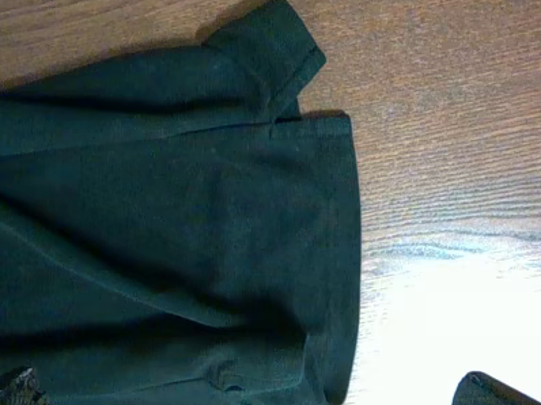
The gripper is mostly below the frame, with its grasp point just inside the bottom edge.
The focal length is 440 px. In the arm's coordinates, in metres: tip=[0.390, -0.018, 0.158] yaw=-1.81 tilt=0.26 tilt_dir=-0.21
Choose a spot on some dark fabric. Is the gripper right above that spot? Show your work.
Dark fabric: at (90, 226)
Spot straight below the gripper: (251, 242)
Offset right in the image ≈ -0.095 m
Offset up in the image ≈ 0.009 m
Image right, in the arm's axes = (cos(yaw), sin(yaw)) = (cos(-1.81), sin(-1.81)) = (-0.237, -0.972)
Image up, in the arm's axes = (-sin(yaw), cos(yaw)) = (0.972, -0.237)
Move = offset right × image right + offset up × image up = -0.095 × (-0.237, -0.972) + 0.009 × (0.972, -0.237) = (0.031, 0.090) m
Target = tip + move = (0.390, -0.018) + (0.031, 0.090) = (0.421, 0.072) m
Distance to move = √(0.031² + 0.090²) = 0.095 m
Lined up (within 0.02 m)? 0.095 ≥ 0.02, so no
